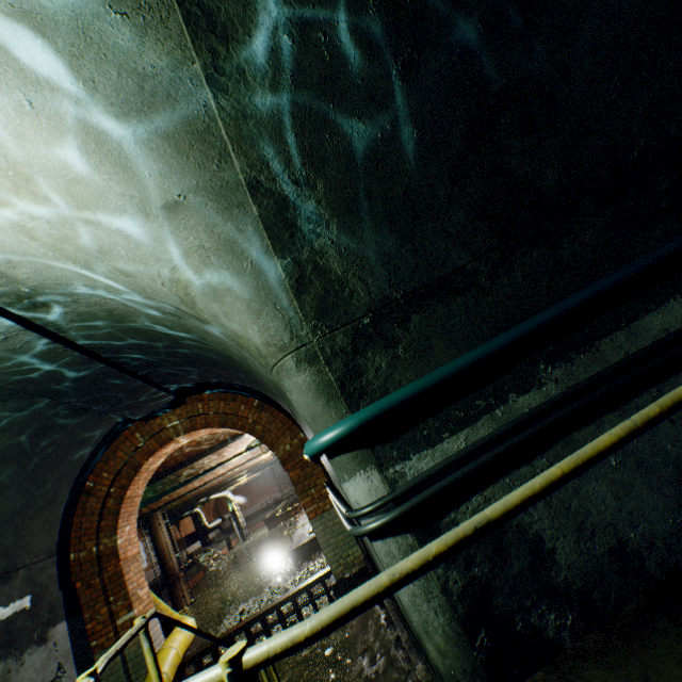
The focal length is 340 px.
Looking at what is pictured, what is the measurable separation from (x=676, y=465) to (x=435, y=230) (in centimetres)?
214

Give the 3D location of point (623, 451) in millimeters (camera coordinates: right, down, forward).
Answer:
(1810, 706, 2182)

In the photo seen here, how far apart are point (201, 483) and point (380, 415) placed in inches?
838

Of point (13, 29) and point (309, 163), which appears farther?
point (309, 163)

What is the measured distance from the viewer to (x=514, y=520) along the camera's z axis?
82.9 inches

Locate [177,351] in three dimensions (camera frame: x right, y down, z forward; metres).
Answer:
(-2.06, 0.13, 4.30)

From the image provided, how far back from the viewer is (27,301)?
2.87 meters

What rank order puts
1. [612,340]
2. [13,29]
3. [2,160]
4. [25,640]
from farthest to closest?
[25,640] > [612,340] > [2,160] > [13,29]

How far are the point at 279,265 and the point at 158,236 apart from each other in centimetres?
76

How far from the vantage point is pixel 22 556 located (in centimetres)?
492

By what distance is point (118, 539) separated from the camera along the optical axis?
20.0 feet

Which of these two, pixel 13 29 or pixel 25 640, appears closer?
pixel 13 29

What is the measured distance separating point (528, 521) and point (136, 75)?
10.8ft

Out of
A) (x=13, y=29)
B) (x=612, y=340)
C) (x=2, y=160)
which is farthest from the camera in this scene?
(x=612, y=340)

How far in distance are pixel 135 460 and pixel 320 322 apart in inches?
242

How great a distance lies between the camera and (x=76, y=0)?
4.85ft

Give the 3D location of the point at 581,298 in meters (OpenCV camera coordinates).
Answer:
(1.60, -0.28, 2.27)

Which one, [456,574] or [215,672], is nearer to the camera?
[215,672]

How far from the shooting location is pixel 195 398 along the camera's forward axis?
683cm

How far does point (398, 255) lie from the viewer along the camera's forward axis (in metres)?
2.43

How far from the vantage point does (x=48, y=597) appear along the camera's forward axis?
515 cm

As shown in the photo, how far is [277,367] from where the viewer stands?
236cm

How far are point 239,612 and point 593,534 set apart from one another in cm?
3433
